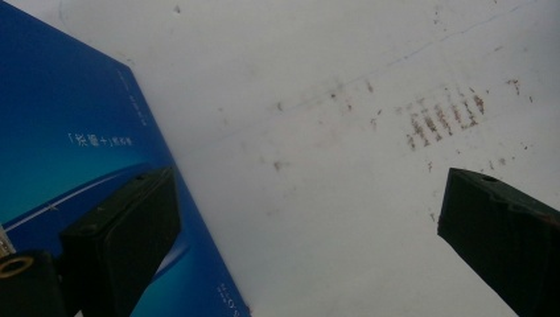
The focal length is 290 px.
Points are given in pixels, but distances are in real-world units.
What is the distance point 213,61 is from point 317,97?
9.4 centimetres

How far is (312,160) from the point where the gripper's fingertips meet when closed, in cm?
13.7

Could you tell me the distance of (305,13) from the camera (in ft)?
0.79

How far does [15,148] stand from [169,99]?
150mm

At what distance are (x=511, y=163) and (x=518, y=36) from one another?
4.22 inches

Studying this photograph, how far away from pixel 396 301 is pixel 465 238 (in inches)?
8.33

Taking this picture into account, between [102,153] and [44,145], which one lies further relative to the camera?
[102,153]

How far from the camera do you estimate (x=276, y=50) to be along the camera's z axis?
0.24 metres

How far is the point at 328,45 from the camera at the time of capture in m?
0.24

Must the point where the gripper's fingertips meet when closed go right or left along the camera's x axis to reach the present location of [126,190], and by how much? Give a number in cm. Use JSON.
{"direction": "left", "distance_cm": 5.1}

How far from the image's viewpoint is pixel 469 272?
256 mm

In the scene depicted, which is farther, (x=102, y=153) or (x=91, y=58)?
(x=91, y=58)

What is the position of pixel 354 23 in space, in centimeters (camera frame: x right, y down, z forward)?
(6.2, -11.4, 24.0)

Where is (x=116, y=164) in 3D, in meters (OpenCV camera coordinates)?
(-0.093, 0.003, 0.162)

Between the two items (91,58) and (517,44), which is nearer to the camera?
(91,58)

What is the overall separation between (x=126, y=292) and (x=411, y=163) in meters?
0.24

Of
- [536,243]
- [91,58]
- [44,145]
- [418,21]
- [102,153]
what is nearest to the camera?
[536,243]

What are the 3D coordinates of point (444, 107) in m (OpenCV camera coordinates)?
(0.141, -0.044, 0.244)

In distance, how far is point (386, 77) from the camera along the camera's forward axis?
243mm

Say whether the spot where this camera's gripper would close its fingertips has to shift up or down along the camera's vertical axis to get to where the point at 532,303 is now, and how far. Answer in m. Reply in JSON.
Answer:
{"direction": "down", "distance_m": 0.024}

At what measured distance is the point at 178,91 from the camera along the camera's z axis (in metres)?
0.25

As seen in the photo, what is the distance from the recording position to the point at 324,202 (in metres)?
0.25

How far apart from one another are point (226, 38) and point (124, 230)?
0.703 feet

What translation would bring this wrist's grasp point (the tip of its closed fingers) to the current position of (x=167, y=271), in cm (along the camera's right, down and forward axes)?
(-7.5, 5.8, 5.2)

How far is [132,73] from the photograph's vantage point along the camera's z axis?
245mm

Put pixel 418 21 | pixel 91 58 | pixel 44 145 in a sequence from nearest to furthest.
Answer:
pixel 44 145, pixel 91 58, pixel 418 21

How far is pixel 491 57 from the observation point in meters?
0.24
